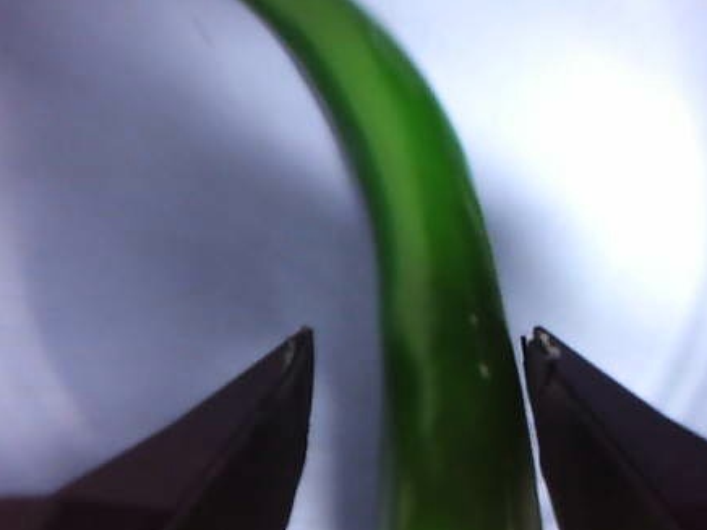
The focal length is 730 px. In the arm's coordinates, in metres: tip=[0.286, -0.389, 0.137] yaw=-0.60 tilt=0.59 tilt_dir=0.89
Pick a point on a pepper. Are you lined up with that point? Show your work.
Pepper: pixel (411, 205)
Spot straight below the gripper: (418, 356)
Gap right in the image: about 0.000 m
Gap up in the image: about 0.032 m
Image right, in the arm's axes = (cos(yaw), sin(yaw)) = (cos(-0.60), sin(-0.60)) = (0.825, -0.565)
Image up, in the arm's axes = (-sin(yaw), cos(yaw)) = (0.565, 0.825)
Move = gap right * image right + gap up * image up = 0.000 * (0.825, -0.565) + 0.032 * (0.565, 0.825) = (0.018, 0.026) m
Target = tip + move = (0.286, -0.389) + (0.018, 0.026) = (0.304, -0.363) m
Distance to move = sqrt(0.018^2 + 0.026^2) = 0.032 m
Lined up (within 0.02 m)? 0.032 >= 0.02, so no
